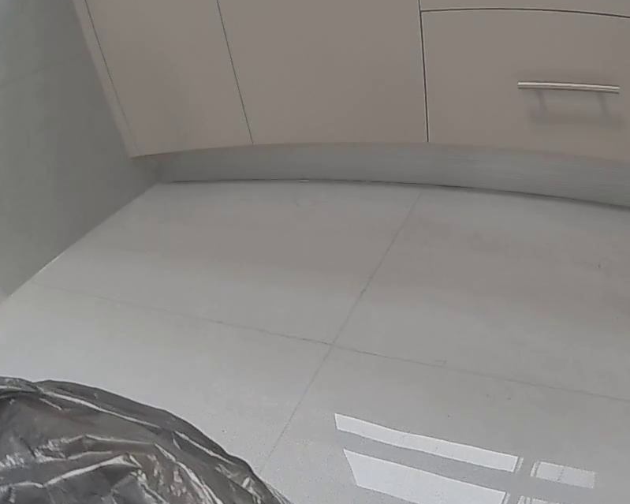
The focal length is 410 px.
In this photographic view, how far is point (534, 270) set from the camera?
1.751ft

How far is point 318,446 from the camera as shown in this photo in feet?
1.219

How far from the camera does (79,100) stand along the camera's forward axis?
3.043ft

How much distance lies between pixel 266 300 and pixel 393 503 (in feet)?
1.165

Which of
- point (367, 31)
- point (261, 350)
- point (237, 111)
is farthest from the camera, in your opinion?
point (237, 111)

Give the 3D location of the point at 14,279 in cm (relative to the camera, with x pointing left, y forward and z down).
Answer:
(67.7, 81.3, 3.6)

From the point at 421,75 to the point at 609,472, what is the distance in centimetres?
62.2

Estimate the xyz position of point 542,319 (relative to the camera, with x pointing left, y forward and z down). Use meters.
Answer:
(-0.281, 0.450, 0.076)

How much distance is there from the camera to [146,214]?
0.995 m

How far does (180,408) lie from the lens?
1.487 feet

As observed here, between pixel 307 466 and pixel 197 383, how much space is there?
192 millimetres

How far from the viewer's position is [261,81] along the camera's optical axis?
2.604ft

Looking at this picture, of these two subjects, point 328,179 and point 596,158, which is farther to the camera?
point 328,179

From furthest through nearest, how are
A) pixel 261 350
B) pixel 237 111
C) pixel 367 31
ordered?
pixel 237 111, pixel 367 31, pixel 261 350

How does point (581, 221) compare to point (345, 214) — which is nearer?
point (581, 221)

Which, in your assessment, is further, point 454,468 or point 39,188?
point 39,188

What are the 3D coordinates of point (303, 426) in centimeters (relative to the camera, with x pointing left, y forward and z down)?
(1.4, 39.6, 17.8)

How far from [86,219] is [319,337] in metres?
0.775

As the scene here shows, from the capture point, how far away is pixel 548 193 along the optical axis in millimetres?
700

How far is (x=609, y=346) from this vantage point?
39.0cm

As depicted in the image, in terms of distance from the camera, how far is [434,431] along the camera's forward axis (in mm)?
357

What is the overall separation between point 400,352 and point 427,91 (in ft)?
1.460

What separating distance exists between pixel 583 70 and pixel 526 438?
530 millimetres
